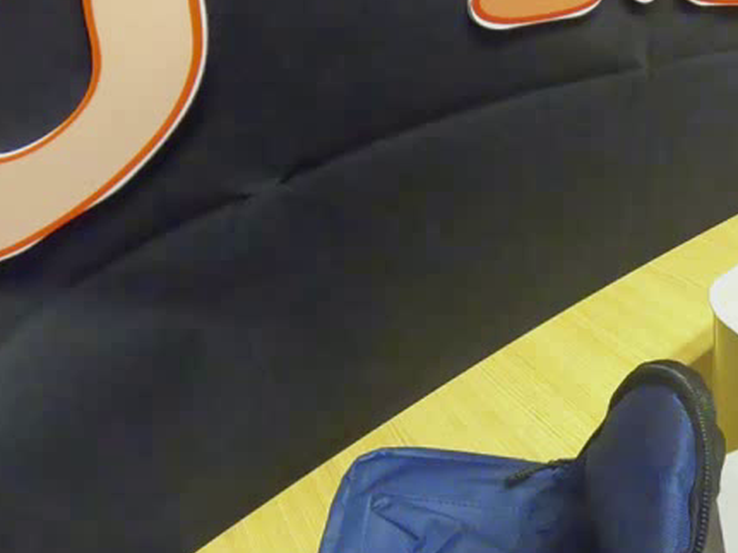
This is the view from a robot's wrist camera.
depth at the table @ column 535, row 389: 550 millimeters
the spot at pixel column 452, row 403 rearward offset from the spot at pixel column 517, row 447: 77 millimeters
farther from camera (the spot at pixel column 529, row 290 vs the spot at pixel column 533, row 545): The spot at pixel column 529, row 290
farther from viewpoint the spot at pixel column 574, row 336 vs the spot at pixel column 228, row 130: The spot at pixel column 574, row 336
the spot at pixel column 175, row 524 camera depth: 513 millimeters
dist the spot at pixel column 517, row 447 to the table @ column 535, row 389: 81 millimeters
